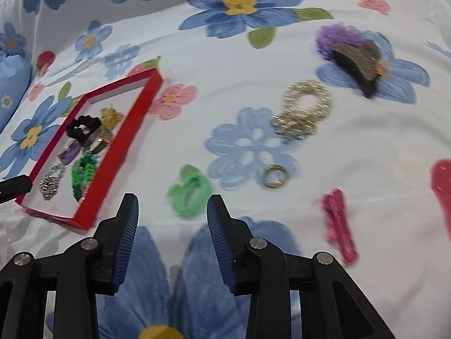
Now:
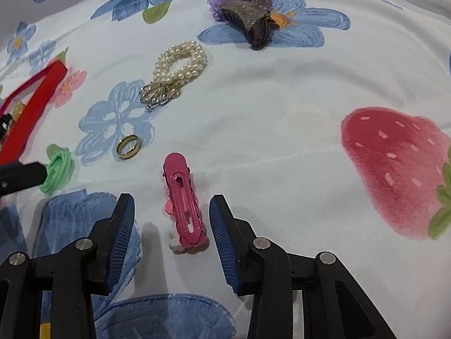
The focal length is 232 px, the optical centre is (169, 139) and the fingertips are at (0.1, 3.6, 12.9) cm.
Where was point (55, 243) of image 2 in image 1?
[211, 272]
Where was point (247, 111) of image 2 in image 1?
[373, 156]
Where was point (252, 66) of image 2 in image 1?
[372, 115]
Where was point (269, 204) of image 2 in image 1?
[394, 231]
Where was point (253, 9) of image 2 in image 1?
[365, 58]
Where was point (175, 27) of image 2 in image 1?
[287, 58]
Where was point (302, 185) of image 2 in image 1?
[412, 217]
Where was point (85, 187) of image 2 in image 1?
[246, 215]
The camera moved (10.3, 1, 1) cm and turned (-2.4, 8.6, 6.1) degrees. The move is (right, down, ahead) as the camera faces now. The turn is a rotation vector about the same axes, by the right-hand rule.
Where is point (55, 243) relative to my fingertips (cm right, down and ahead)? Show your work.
In image 1: (211, 272)
Lens distortion: too large to triangulate
Depth ≈ 14.5 cm
Right of the camera ≈ -8.5 cm
Down from the camera ≈ 7.8 cm
Offset = (right, down, depth) - fingertips = (-8.5, 7.8, 14.5) - (0.1, 3.6, 12.9) = (-8.6, 4.2, 1.6) cm
Between the fingers? no
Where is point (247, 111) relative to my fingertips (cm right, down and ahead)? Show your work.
In image 1: (373, 156)
Lens distortion: too large to triangulate
Depth ≈ 16.5 cm
Right of the camera ≈ 5.8 cm
Down from the camera ≈ -2.1 cm
Offset = (right, down, depth) - fingertips = (5.8, -2.1, 16.5) - (0.1, 3.6, 12.9) = (5.7, -5.7, 3.6) cm
Between the fingers? no
